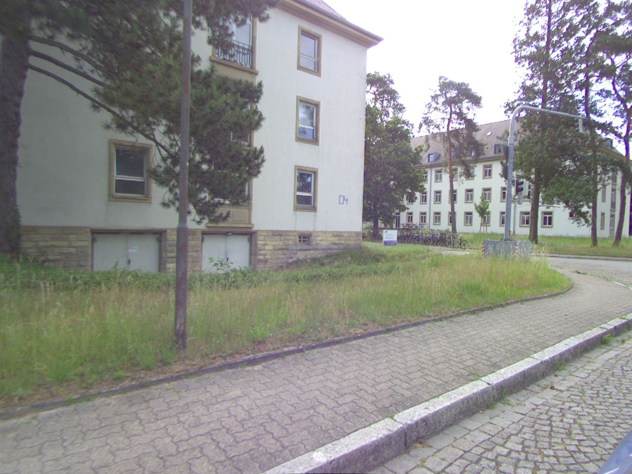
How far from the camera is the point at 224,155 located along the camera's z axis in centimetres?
1177

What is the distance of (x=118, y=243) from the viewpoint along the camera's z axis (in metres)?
15.7

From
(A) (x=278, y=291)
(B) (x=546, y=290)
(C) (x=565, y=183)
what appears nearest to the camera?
(A) (x=278, y=291)

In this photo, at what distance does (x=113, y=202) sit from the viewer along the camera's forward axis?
1518 cm

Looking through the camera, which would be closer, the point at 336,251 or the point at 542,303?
the point at 542,303

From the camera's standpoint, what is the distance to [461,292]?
710 centimetres

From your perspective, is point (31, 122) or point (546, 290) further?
point (31, 122)

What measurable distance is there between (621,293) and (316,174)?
47.9ft

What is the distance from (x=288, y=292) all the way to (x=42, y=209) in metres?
11.4

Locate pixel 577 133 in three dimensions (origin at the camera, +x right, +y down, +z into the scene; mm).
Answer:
(17211, -6513, 25037)

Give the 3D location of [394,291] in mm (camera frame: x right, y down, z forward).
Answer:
(1388, 923, 6863)

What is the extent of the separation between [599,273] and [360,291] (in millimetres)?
11804

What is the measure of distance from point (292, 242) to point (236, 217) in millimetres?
3387

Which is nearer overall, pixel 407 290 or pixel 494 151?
pixel 407 290

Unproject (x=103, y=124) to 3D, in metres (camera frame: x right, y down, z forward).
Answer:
(-3.85, -1.97, 7.27)

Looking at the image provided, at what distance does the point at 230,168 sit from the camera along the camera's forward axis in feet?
33.4

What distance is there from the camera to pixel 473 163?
165ft

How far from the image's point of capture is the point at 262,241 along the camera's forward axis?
62.6 ft

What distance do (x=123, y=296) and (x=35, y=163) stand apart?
35.1 feet

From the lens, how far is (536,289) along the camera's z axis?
8.20 meters

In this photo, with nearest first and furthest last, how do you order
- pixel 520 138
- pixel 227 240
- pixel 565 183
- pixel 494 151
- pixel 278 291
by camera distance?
pixel 278 291
pixel 227 240
pixel 565 183
pixel 520 138
pixel 494 151

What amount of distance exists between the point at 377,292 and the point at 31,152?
13.2m

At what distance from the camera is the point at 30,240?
1367cm
